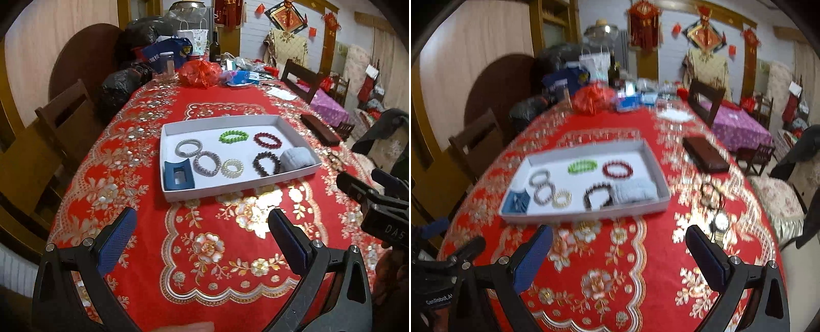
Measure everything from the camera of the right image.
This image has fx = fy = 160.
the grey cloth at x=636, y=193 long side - 8.2 centimetres
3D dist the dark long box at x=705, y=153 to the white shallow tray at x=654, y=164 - 16.3 centimetres
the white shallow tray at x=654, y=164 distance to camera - 34.3 centimetres
